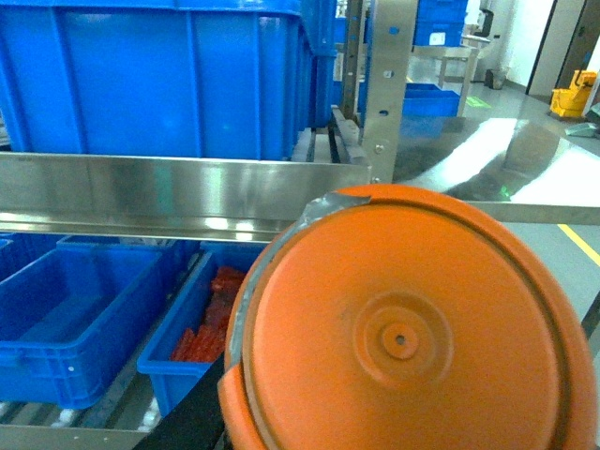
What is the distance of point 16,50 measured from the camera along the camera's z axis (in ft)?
1.22

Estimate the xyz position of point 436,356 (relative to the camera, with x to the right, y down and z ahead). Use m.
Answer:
(0.027, 0.026, 0.080)

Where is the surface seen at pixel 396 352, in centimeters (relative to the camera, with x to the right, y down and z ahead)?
(1.9, 2.5, 8.0)

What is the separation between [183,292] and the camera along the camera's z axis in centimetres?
89.2

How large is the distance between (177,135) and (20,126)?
171 mm

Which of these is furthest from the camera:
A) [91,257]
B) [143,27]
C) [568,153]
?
[91,257]

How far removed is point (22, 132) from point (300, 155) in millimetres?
313

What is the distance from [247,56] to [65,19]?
177 mm

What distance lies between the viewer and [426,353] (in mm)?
80

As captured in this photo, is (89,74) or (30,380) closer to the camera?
(89,74)

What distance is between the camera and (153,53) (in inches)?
14.45

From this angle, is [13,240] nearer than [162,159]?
No

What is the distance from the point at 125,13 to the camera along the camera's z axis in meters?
0.35

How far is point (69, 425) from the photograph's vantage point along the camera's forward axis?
28.99 inches

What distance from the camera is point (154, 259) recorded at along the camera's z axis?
1.05m

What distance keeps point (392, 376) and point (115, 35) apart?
412mm

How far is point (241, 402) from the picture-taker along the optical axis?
0.07m

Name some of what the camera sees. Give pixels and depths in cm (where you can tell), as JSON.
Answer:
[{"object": "round orange cap", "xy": [404, 329], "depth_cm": 8.2}, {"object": "yellow bucket", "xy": [572, 93]}]
